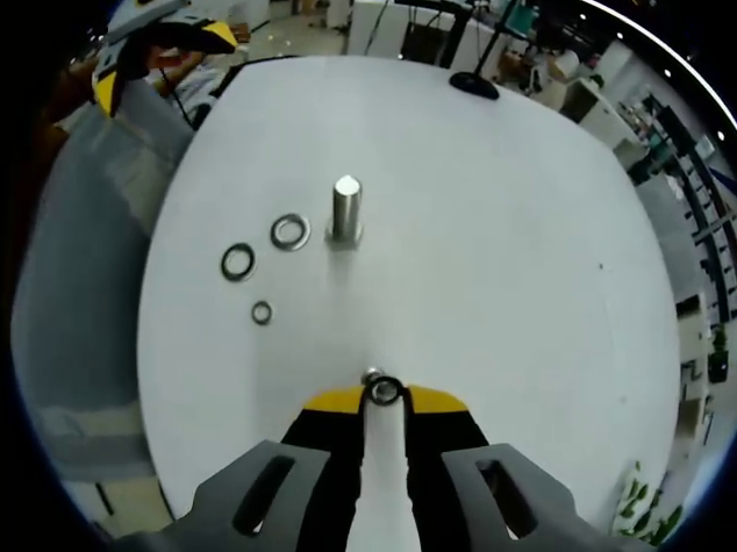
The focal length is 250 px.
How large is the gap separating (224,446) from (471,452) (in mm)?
191

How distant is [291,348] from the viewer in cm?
17.5

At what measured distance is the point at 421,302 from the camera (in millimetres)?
198

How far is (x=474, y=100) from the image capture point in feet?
1.12

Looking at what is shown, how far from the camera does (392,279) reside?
20.3 centimetres

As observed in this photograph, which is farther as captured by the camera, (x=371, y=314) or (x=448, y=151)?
(x=448, y=151)

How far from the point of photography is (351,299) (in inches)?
7.60

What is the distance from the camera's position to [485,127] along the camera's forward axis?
309 mm

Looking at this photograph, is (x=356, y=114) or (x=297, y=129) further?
(x=356, y=114)

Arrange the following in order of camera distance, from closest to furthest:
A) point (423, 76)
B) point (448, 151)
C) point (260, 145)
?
point (260, 145)
point (448, 151)
point (423, 76)

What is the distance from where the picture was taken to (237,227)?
20.3 centimetres

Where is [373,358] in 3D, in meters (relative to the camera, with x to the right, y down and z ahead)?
(0.004, 0.062, 0.179)

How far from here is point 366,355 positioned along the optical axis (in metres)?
0.18

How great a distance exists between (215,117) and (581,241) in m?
0.57

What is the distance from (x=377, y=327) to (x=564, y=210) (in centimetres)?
32.8

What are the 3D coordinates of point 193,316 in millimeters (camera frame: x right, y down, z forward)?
(-151, 34, 171)

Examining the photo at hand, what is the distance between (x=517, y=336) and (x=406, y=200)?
0.17 meters

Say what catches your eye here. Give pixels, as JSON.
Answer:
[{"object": "small washer", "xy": [385, 391]}]
